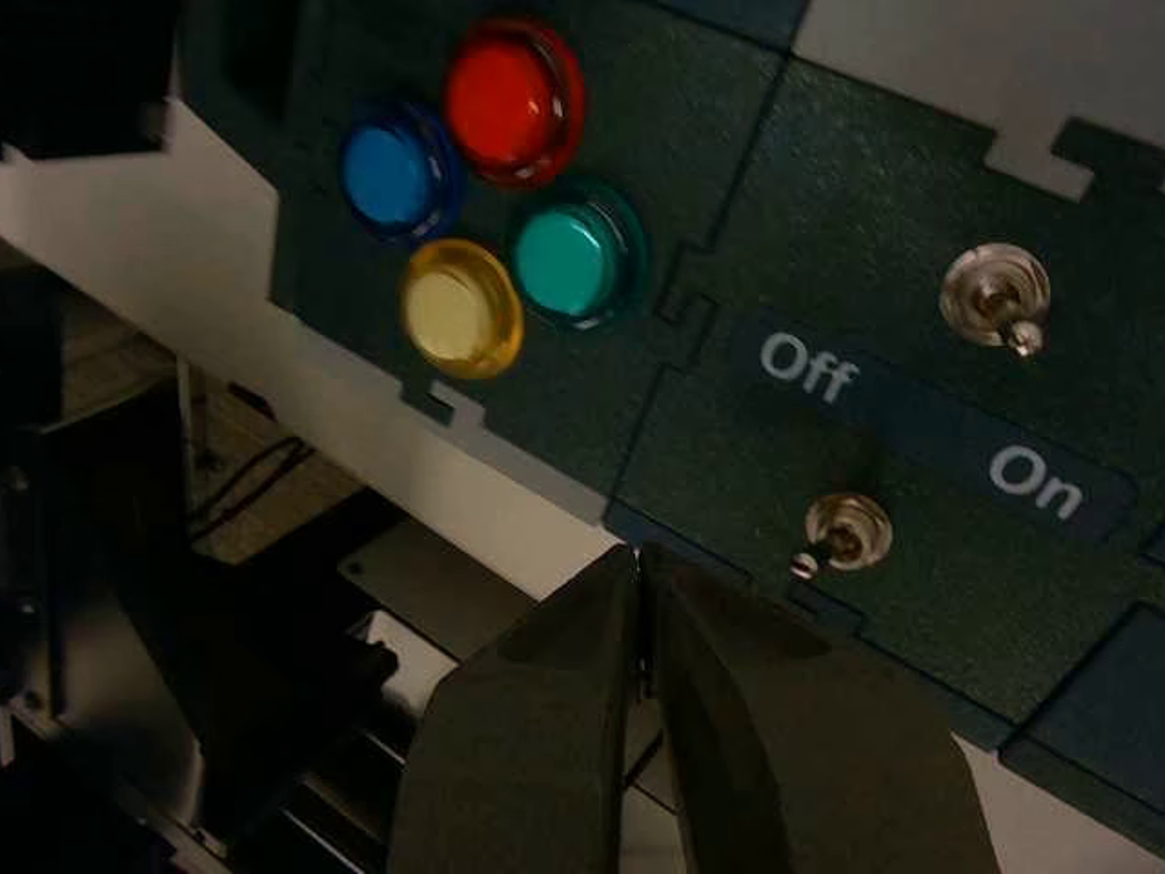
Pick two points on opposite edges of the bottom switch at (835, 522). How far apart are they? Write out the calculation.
Actual span ≈ 1.6 cm
Edges: (830, 495), (846, 570)
Span in the image = √((846 − 830)² + (570 − 495)²) = 77 px
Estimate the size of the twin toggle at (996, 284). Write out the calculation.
Actual span ≈ 1.8 cm
Edges: (985, 347), (1004, 243)
Span in the image = √((1004 − 985)² + (347 − 243)²) = 106 px
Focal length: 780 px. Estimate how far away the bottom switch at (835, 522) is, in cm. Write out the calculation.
Distance from the camera = focal length × actual span / span in the image = 780 × 1.6 / 77 = 16.2 cm
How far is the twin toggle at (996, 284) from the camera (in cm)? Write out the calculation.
Distance from the camera = focal length × actual span / span in the image = 780 × 1.8 / 106 = 13.2 cm
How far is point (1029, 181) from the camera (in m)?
0.126
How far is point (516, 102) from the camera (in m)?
0.153
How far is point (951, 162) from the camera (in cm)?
13.0
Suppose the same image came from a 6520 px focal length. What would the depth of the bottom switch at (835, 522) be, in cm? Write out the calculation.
Distance from the camera = focal length × actual span / span in the image = 6520 × 1.6 / 77 = 135.5 cm
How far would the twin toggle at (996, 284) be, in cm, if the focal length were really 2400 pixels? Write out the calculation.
Distance from the camera = focal length × actual span / span in the image = 2400 × 1.8 / 106 = 40.8 cm
